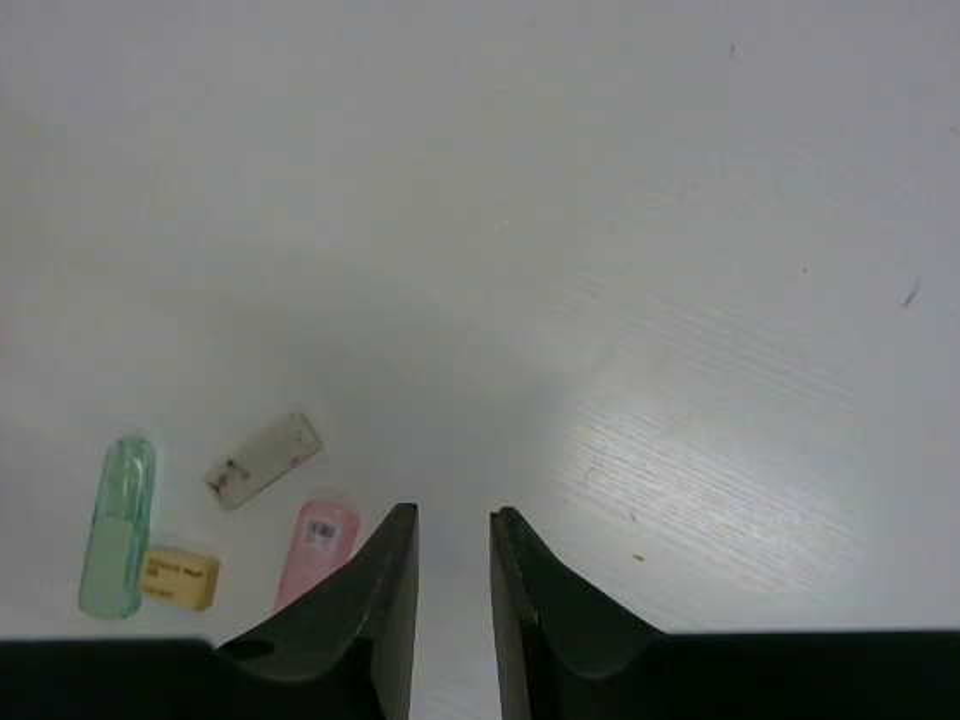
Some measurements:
teleop check: sideways distance from claw to the green stub @ <116, 548>?
Left by 6.3 inches.

would 6 inches of forward travel leave the gripper short of the green stub @ <116, 548>
No.

